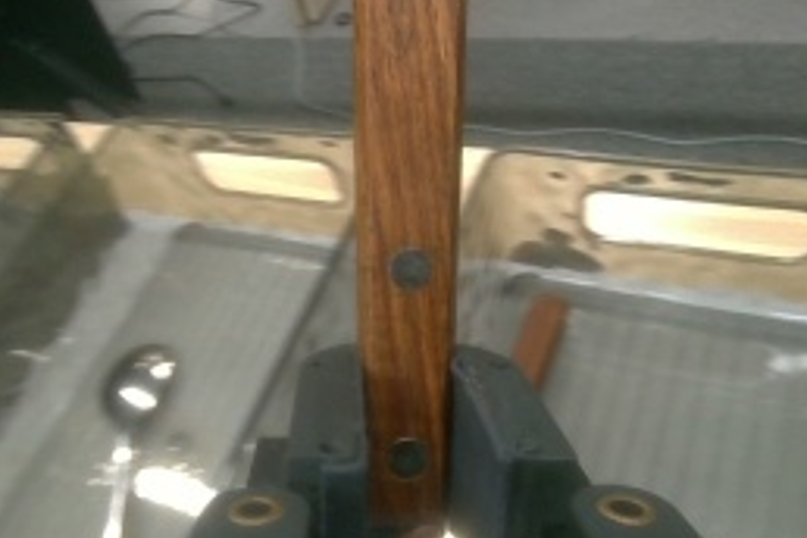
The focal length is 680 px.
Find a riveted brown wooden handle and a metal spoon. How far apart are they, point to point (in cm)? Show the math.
Riveted brown wooden handle: pixel (405, 242), depth ≈ 8.0 cm
Metal spoon: pixel (139, 380), depth ≈ 34.2 cm
Offset in the image plane ≈ 11.3 cm
Depth offset = 34.2 - 8.0 = 26.2 cm
Distance = √(offset in the image plane² + depth offset²) = √(11.3² + 26.2²) = 28.5 cm
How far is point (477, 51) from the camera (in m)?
1.496
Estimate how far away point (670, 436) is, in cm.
26.5
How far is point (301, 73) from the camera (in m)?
1.537
